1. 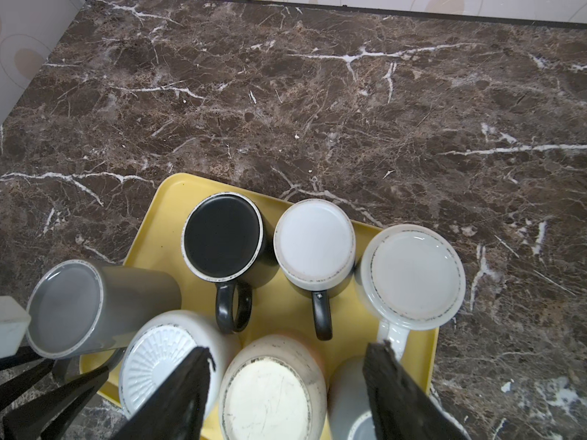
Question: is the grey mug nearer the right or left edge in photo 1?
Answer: Left.

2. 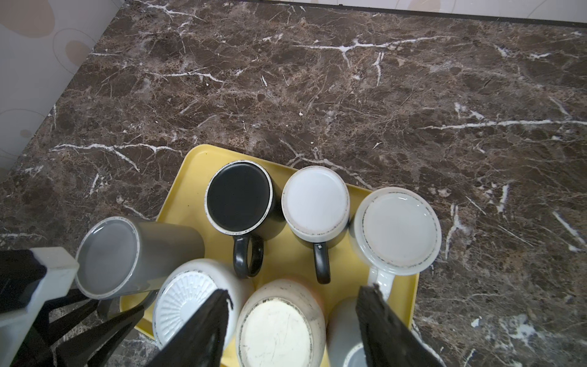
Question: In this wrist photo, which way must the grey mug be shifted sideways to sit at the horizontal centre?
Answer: Right.

